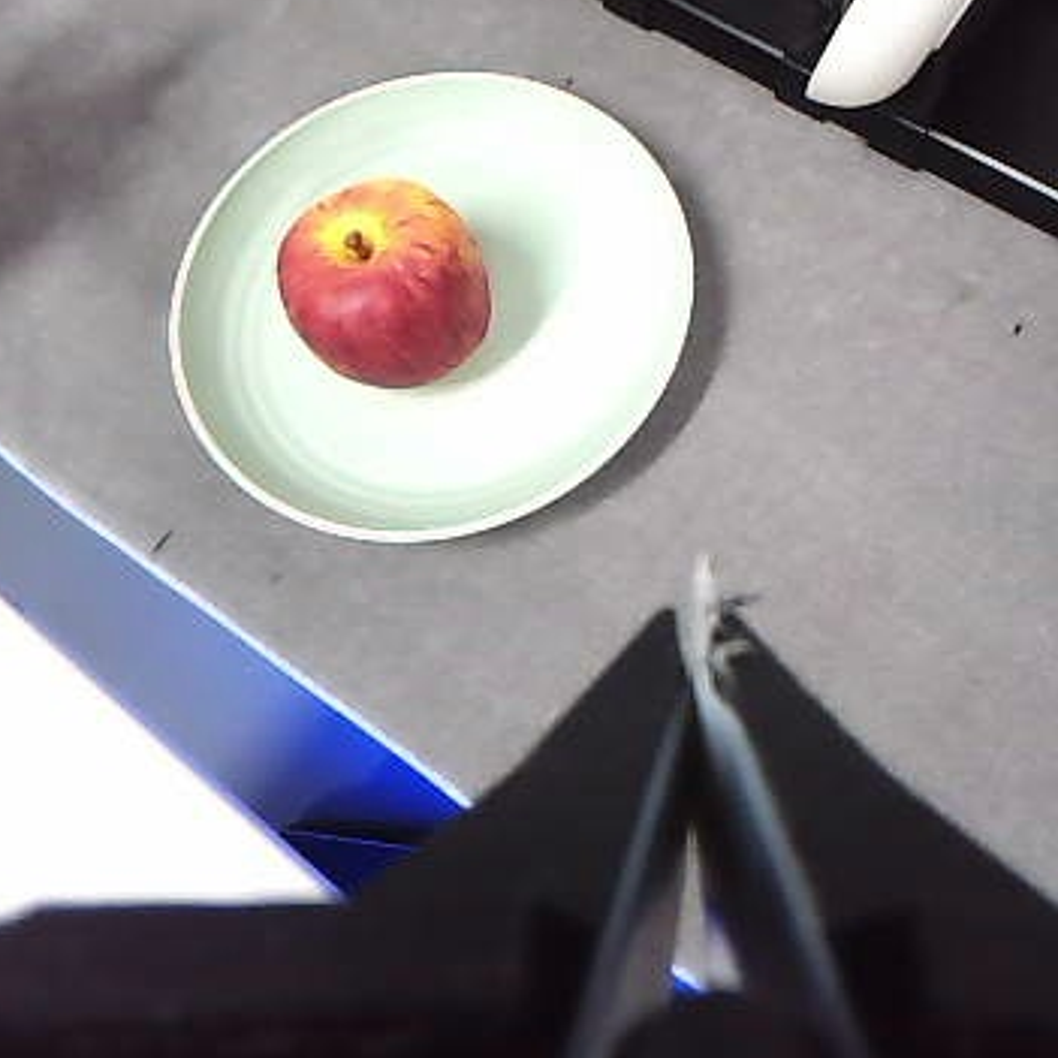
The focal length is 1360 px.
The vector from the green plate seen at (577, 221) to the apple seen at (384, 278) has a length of 10.1 centimeters.
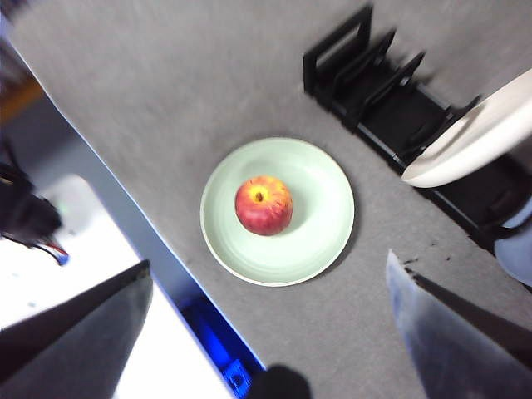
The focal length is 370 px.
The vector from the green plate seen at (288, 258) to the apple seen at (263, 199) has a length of 8.8 centimeters.
